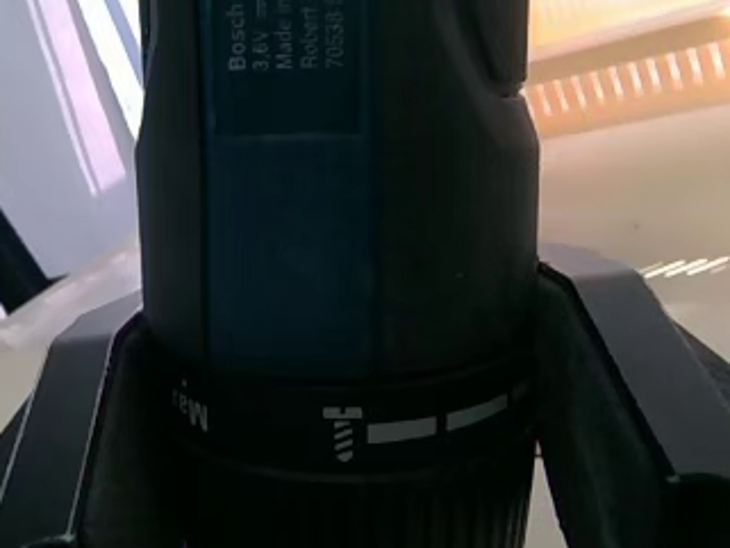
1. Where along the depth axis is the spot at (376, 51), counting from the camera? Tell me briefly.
I'd estimate 7 centimetres.
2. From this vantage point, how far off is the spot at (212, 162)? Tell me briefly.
I'd estimate 7 centimetres.
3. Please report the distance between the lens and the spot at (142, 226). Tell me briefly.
8 centimetres, roughly.
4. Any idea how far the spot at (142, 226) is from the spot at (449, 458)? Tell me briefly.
The distance is about 3 centimetres.
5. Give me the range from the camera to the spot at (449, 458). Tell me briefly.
It's roughly 8 centimetres from the lens.
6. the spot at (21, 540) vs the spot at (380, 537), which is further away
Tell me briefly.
The spot at (380, 537) is farther.
